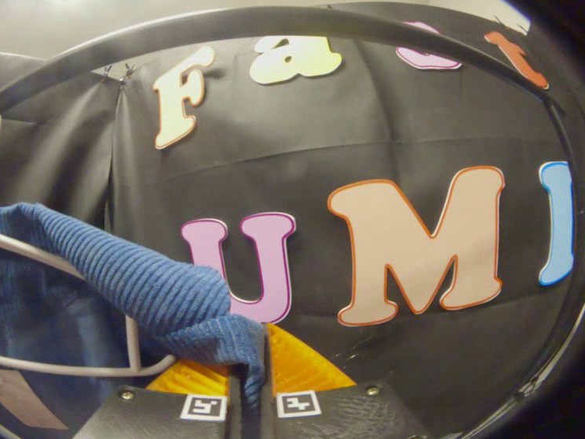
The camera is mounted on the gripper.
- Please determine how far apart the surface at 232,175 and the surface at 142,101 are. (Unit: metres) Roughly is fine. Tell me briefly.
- My estimate is 0.59 metres.
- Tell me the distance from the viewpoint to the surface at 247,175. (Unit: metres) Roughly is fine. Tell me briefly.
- It's 0.52 metres away.
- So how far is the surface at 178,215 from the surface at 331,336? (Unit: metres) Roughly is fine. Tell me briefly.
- That's roughly 0.49 metres.
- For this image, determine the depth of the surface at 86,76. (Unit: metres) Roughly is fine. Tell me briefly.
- Estimated at 0.60 metres.
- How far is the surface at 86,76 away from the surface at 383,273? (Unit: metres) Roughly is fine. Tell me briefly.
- About 1.28 metres.
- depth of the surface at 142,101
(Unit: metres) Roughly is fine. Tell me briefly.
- I'd say 0.71 metres.
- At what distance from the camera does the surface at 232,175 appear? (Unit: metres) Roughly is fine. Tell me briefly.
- Looks like 0.54 metres.
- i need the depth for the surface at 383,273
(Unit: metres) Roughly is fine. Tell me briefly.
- Looks like 0.42 metres.
